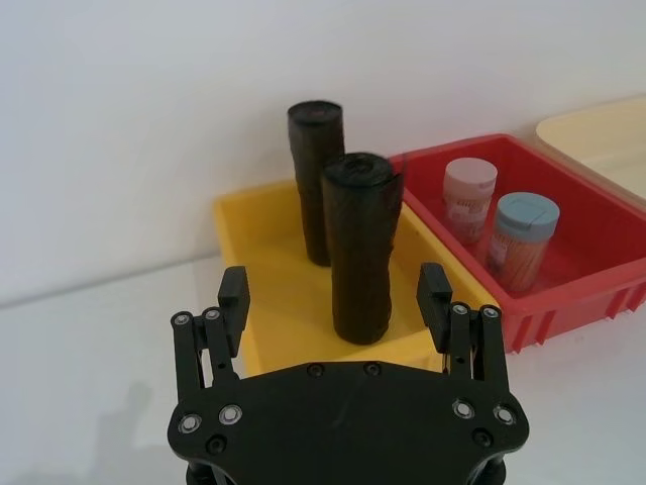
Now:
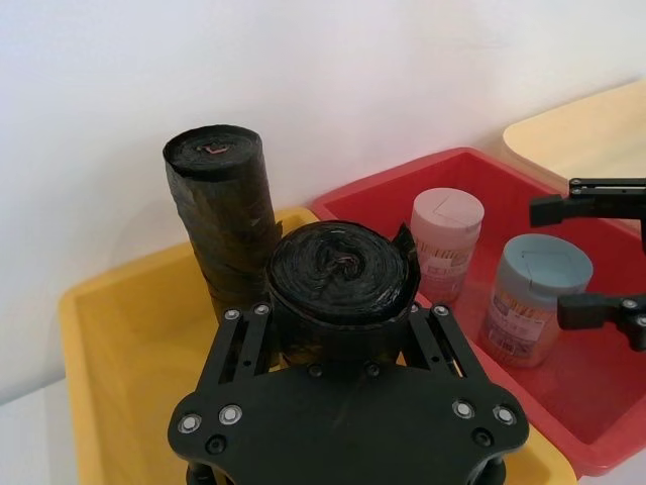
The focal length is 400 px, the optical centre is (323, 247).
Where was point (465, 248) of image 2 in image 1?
[479, 199]
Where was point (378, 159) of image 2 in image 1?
[430, 136]
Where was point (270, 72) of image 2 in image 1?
[355, 69]
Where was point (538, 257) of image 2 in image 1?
[523, 203]
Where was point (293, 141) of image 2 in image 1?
[367, 117]
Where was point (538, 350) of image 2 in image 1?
[519, 272]
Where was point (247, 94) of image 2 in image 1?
[340, 83]
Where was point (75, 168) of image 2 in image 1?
[233, 121]
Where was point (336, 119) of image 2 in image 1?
[399, 104]
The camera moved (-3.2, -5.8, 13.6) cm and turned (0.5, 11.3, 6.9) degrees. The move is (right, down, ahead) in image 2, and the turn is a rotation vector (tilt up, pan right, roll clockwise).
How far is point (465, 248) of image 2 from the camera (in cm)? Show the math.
In image 1: (479, 199)
Lens distortion: small
Without the rotation = (479, 199) rotated by (-0.5, -11.3, -6.9) degrees = (387, 192)
Disparity in x = 387 - 465 = -78 px
Pixels from centre = 387 - 323 = 64 px
Depth = (focal length × move right - pixels from centre × move ahead) / disparity = (400 × (-3.2) - 64 × 13.6) / (-78) = (-1280 - 870.4) / (-78) = -2150.4 / (-78) = 27.6 cm
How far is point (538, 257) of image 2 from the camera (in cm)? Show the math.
In image 1: (523, 203)
Lens distortion: small
Without the rotation = (523, 203) rotated by (-0.5, -11.3, -6.9) degrees = (426, 192)
Disparity in x = 426 - 538 = -112 px
Pixels from centre = 426 - 323 = 103 px
Depth = (focal length × move right - pixels from centre × move ahead) / disparity = (400 × (-3.2) - 103 × 13.6) / (-112) = (-1280 - 1400.8) / (-112) = -2680.8 / (-112) = 23.9 cm
